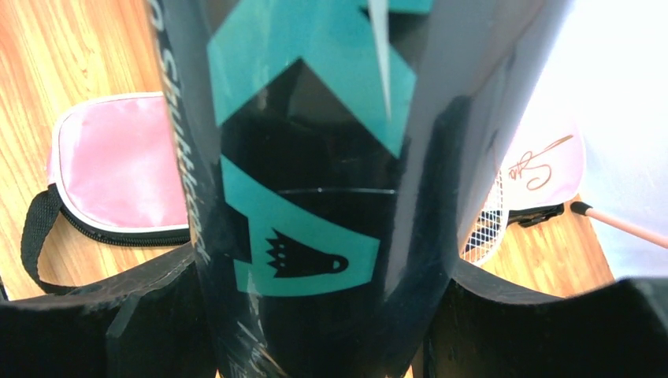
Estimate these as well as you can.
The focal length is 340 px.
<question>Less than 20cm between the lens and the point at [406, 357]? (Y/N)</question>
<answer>Y.</answer>
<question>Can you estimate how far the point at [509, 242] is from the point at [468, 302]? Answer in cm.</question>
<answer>They're about 43.5cm apart.</answer>
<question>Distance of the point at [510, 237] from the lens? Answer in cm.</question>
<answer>Its depth is about 45.6cm.</answer>
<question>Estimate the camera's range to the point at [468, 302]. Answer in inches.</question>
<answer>The depth is 2.9in.</answer>
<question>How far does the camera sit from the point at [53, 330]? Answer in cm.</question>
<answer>5.3cm.</answer>
